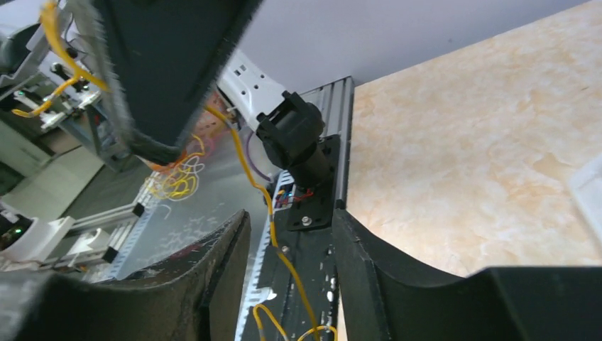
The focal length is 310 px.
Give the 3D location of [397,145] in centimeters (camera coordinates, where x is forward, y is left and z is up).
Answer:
(47.8, -15.0, 4.1)

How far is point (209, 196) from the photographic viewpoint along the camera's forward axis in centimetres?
63.2

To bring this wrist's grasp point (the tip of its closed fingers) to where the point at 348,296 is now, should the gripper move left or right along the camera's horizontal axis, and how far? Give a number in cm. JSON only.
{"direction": "right", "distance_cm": 2.1}

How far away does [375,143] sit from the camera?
508 millimetres

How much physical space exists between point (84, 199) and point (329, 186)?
407.7 cm

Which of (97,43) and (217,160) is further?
(217,160)

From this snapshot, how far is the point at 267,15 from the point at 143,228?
0.53 m

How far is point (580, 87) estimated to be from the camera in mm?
388

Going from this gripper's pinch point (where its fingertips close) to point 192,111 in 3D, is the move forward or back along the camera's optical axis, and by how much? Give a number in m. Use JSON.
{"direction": "back", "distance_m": 0.075}

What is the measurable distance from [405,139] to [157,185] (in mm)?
608

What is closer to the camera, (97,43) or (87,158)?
(97,43)

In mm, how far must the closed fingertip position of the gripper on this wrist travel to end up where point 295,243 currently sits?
299

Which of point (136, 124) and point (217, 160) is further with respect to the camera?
point (217, 160)

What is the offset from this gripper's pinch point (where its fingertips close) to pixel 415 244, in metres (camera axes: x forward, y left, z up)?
(0.204, -0.136, -0.062)

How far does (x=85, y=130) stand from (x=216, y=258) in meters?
4.05

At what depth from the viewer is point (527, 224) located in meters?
0.31

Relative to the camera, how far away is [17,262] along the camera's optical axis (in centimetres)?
73.0

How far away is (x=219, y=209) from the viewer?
22.86 inches

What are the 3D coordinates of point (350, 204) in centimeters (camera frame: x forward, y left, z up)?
(44.4, -7.1, -4.7)

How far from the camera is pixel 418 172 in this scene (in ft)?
1.38

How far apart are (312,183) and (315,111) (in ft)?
0.39

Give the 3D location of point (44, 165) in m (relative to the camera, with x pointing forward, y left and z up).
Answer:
(4.220, 3.577, 0.094)

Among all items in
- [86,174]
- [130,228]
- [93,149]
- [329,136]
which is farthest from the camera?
[86,174]

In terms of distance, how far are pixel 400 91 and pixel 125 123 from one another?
571 mm

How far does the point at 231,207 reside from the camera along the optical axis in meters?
0.57

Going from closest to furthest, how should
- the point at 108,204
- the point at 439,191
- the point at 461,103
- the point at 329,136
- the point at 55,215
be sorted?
the point at 439,191 → the point at 461,103 → the point at 329,136 → the point at 108,204 → the point at 55,215

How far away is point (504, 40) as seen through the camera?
1.735 ft
